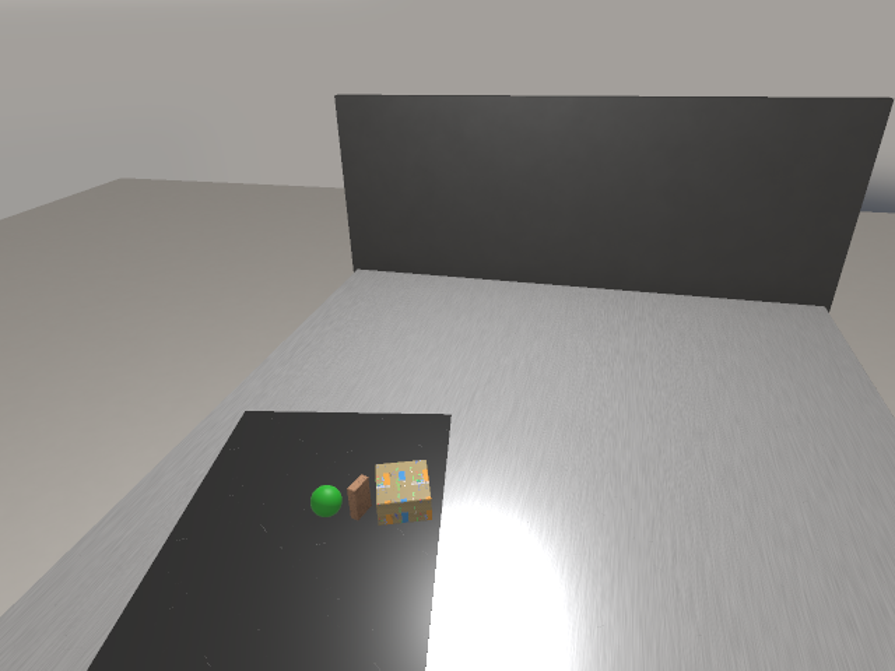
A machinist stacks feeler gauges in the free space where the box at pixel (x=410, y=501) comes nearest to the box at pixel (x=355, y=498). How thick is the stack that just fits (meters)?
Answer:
0.008
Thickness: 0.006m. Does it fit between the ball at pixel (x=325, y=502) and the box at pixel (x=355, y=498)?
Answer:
yes
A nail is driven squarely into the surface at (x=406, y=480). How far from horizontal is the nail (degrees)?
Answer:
90
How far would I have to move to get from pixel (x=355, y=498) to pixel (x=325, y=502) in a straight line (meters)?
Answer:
0.039
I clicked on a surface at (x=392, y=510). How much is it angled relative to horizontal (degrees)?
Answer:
89
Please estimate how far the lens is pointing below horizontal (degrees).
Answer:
28
